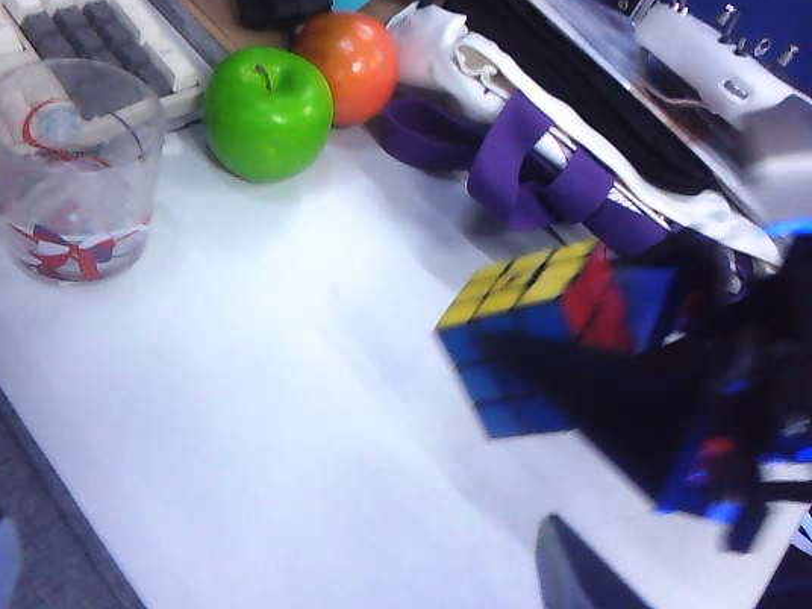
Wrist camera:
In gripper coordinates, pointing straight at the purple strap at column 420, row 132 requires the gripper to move down.
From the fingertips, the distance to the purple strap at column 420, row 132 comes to 40.2cm.
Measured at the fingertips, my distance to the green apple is 32.5cm.
